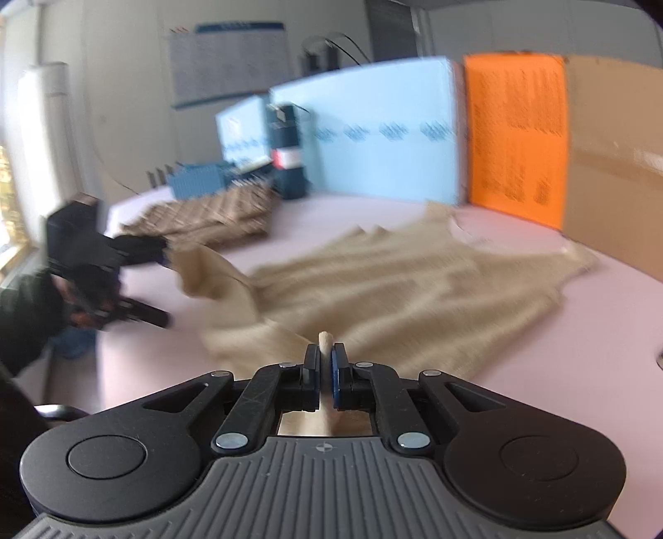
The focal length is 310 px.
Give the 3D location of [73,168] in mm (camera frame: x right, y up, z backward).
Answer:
(-1586, 686, -1403)

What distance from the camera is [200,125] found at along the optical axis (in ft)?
7.341

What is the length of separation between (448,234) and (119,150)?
97.21 inches

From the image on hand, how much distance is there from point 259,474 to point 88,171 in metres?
2.624

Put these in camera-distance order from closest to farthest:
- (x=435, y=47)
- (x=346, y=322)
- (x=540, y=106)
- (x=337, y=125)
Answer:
(x=346, y=322)
(x=540, y=106)
(x=337, y=125)
(x=435, y=47)

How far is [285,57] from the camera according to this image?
2424mm

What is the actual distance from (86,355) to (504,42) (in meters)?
5.126

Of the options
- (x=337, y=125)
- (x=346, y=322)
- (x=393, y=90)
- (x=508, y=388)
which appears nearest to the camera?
(x=508, y=388)

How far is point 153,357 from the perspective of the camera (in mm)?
246

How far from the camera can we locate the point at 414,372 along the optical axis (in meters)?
0.190

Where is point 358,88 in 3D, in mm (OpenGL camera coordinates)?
(73, 377, -535)

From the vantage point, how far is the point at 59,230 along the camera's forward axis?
0.242 metres

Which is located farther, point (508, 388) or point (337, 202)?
point (337, 202)

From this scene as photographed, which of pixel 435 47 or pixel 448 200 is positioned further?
pixel 435 47

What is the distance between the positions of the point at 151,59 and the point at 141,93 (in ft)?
1.034

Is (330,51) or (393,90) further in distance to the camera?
(330,51)

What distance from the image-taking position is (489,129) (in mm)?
440

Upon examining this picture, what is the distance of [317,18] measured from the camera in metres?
2.410

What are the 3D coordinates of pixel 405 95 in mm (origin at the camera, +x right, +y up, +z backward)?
(154, 331, -483)

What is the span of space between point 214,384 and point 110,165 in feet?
8.456

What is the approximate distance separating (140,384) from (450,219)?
0.473 metres

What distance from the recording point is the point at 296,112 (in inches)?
24.38

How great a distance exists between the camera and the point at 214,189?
873mm
